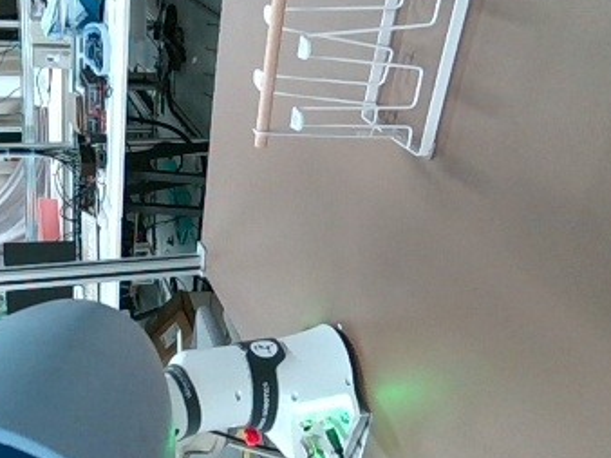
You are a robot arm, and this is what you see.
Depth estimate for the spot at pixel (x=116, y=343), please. about 17.6 cm
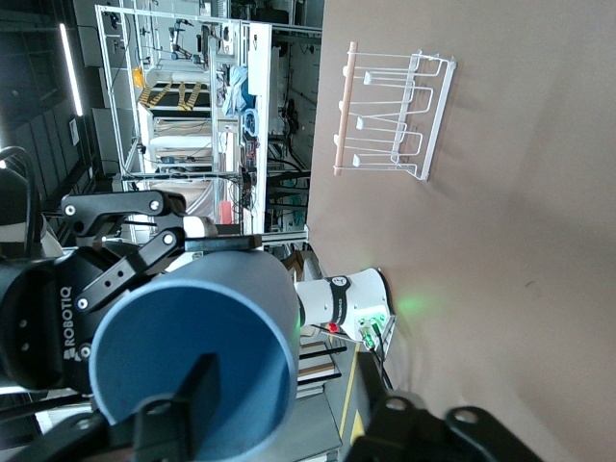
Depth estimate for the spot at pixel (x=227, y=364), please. about 18.7 cm
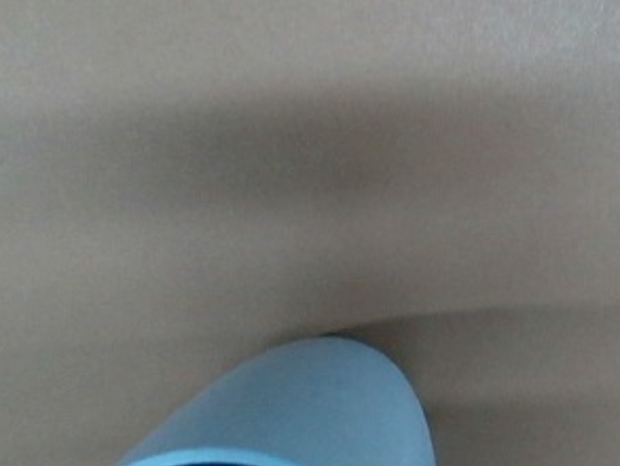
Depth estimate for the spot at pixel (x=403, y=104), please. about 23.2 cm
